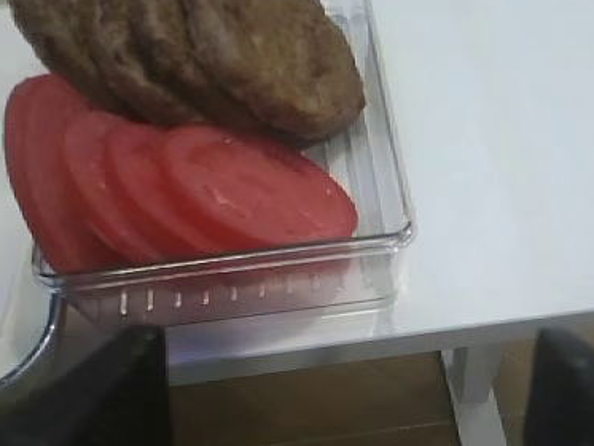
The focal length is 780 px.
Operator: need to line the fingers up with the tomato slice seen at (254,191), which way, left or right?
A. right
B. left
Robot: B
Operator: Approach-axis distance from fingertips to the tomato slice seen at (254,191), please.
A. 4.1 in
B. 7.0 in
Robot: B
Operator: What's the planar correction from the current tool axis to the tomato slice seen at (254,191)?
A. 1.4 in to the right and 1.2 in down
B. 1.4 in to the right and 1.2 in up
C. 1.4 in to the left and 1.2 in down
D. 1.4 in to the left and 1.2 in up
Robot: C
